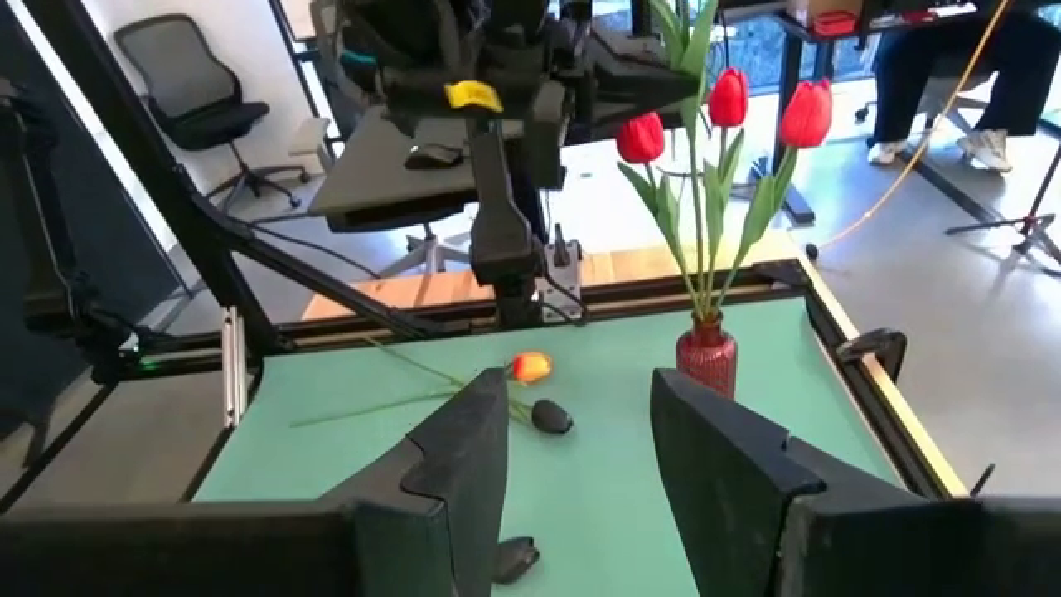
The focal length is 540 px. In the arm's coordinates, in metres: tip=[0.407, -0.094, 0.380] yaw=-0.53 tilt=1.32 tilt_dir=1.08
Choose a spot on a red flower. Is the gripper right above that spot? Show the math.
Red flower: pixel (808, 113)
Where the gripper would land: below the picture
Gap right in the picture: about 0.170 m
Gap up in the picture: about 0.305 m
Picture right, in the arm's axes = (cos(yaw), sin(yaw)) = (cos(-0.53), sin(-0.53)) = (0.863, -0.506)
Picture up, in the arm's axes = (-sin(yaw), cos(yaw)) = (0.506, 0.863)
Move = gap right * picture right + gap up * picture up = 0.170 * (0.863, -0.506) + 0.305 * (0.506, 0.863) = (0.301, 0.177) m
New position = tip + move = (0.407, -0.094) + (0.301, 0.177) = (0.708, 0.083) m
Length of the move = sqrt(0.301^2 + 0.177^2) = 0.349 m
Lined up (within 0.02 m)? 0.349 >= 0.02, so no
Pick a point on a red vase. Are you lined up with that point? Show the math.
Red vase: pixel (705, 342)
Where the gripper would land: below the picture
Gap right in the picture: about 0.111 m
Gap up in the picture: about 0.323 m
Picture right, in the arm's axes = (cos(yaw), sin(yaw)) = (cos(-0.53), sin(-0.53)) = (0.863, -0.506)
Picture up, in the arm's axes = (-sin(yaw), cos(yaw)) = (0.506, 0.863)
Move = gap right * picture right + gap up * picture up = 0.111 * (0.863, -0.506) + 0.323 * (0.506, 0.863) = (0.259, 0.223) m
New position = tip + move = (0.407, -0.094) + (0.259, 0.223) = (0.666, 0.129) m
Length of the move = sqrt(0.259^2 + 0.223^2) = 0.342 m
Lined up (within 0.02 m)? 0.342 >= 0.02, so no
